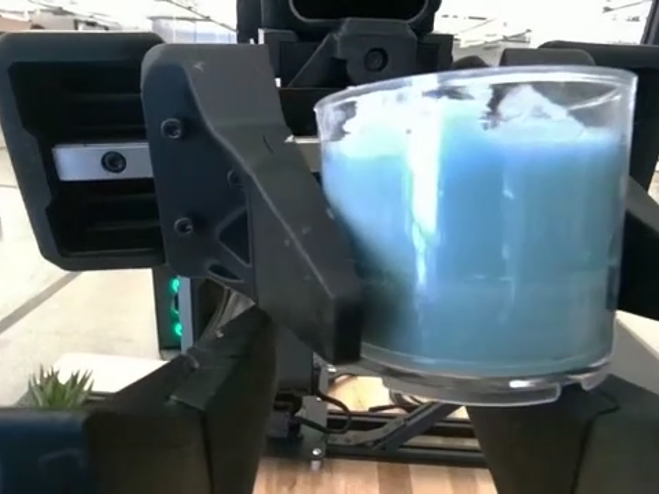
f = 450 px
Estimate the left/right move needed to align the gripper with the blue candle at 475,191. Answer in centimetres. Close to 1.1 cm right.
